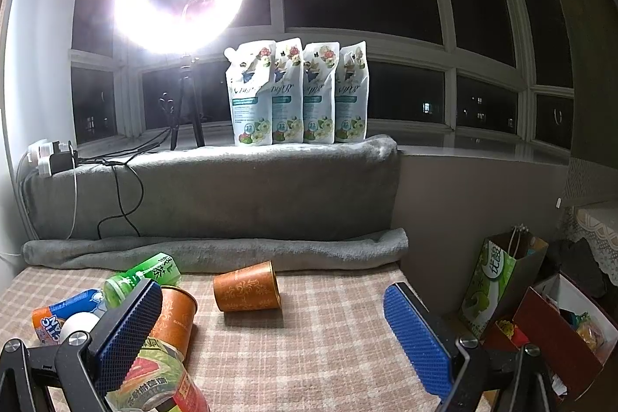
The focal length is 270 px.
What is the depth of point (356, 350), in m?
0.280
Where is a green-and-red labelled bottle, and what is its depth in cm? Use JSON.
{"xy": [165, 402], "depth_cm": 14.3}
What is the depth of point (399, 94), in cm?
110.8
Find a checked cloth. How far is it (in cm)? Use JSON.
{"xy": [312, 368], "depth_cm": 26.4}
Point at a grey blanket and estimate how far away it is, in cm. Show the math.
Pixel: (226, 192)
Edge pixels: (210, 146), (213, 272)
Size in the image = √((213 − 210)² + (272 − 146)²) = 126 px
Real size ≈ 21.8 cm
Depth = focal length × real size / size in the image = 270 × 21.8 / 126 = 46.7 cm
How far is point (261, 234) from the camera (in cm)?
47.7
